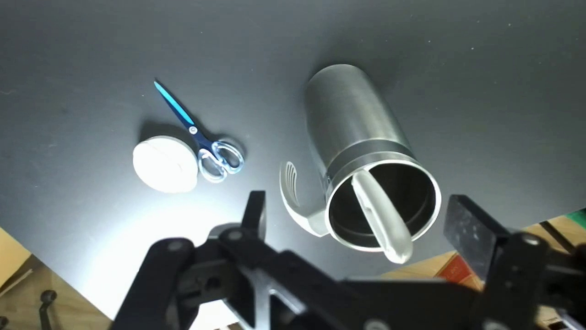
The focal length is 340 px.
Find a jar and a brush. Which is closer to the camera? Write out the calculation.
Jar: at (357, 119), depth ≈ 28.6 cm
Brush: at (384, 217), depth ≈ 18.0 cm
Comparison: 18.0 < 28.6
Closer to the camera: brush
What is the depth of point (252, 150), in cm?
48.4
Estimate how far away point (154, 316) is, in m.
0.080
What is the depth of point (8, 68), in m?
0.417
